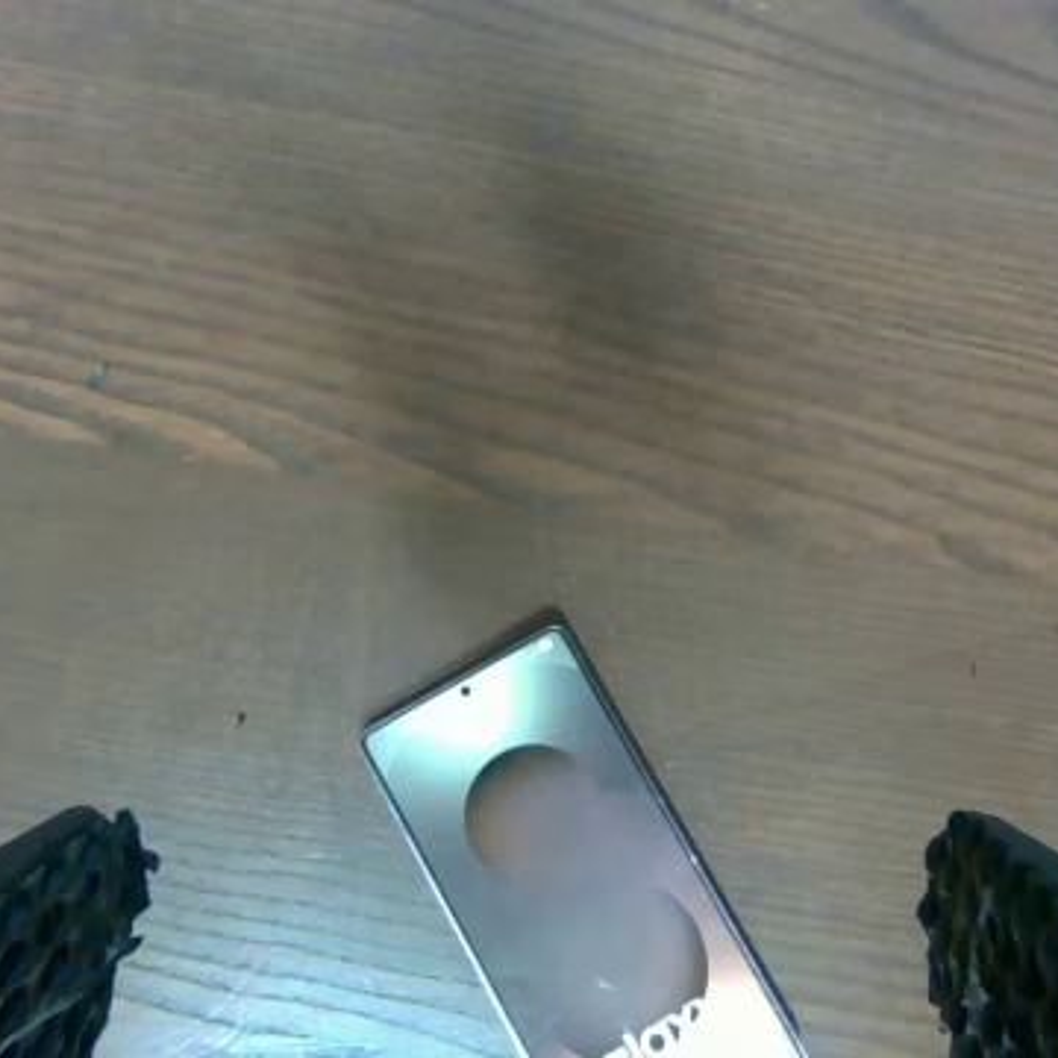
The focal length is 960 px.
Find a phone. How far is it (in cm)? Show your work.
Pixel: (624, 974)
Edge pixels: (470, 954), (684, 831)
Span in the image = sqrt((684 - 470)^2 + (954 - 831)^2) = 247 px
True span ≈ 8.0 cm
Depth = focal length * true span / span in the image = 960 * 8.0 / 247 = 31.1 cm
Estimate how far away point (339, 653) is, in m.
0.322
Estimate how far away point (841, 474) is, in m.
0.353
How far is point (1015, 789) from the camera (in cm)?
33.5
